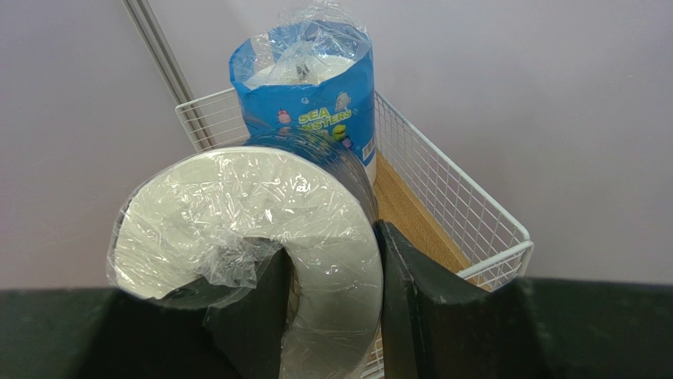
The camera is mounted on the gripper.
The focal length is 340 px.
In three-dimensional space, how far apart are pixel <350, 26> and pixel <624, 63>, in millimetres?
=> ~266 millimetres
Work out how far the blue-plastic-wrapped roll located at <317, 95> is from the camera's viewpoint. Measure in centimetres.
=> ~22.7 centimetres
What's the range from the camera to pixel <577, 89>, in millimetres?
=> ~348 millimetres
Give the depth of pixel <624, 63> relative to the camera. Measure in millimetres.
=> ~314 millimetres
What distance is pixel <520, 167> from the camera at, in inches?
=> ~17.3 inches
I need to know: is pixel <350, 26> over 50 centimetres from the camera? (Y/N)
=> N
